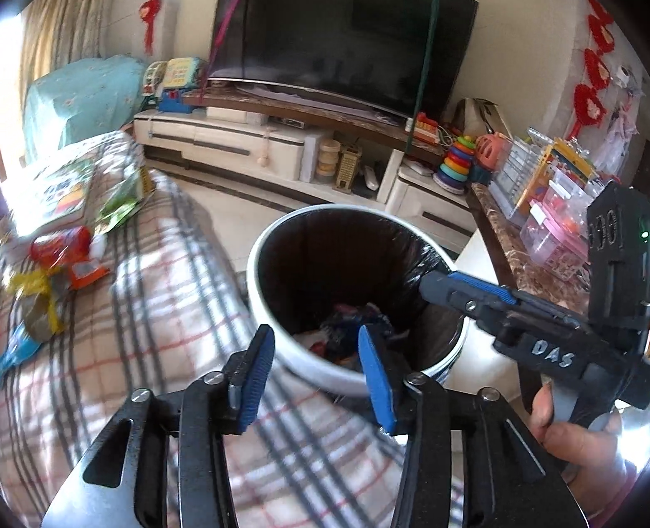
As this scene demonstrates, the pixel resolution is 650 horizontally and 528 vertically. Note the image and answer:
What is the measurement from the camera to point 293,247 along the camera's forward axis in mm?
271

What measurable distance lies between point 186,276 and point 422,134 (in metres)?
1.01

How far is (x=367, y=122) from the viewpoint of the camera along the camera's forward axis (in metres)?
0.94

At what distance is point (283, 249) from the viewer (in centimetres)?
25.4

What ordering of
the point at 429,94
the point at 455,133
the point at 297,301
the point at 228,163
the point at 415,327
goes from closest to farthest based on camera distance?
the point at 415,327 → the point at 297,301 → the point at 429,94 → the point at 455,133 → the point at 228,163

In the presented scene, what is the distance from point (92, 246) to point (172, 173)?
1284mm

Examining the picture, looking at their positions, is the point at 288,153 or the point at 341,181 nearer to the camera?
the point at 288,153

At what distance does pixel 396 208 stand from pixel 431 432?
3.511 ft

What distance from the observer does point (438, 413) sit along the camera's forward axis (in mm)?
58

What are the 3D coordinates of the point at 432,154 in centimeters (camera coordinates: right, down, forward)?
(43.0, -43.4, 89.4)

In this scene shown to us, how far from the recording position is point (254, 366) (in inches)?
3.35

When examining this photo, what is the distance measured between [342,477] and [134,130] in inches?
72.38

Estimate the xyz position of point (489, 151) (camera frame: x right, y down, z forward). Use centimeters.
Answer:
(64.4, -43.6, 78.7)

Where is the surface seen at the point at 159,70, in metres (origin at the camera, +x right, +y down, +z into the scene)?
(-0.966, -1.161, 0.958)

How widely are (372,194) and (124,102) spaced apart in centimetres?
158.4

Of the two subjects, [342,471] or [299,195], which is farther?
[299,195]

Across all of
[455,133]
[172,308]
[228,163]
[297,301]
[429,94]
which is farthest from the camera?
[228,163]

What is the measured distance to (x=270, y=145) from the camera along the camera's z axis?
1022 mm

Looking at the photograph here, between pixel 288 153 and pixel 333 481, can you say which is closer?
pixel 333 481

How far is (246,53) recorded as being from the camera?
92.7cm

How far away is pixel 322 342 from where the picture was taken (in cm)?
30.8

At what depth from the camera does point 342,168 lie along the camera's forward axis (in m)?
1.08

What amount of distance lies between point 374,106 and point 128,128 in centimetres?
145.8
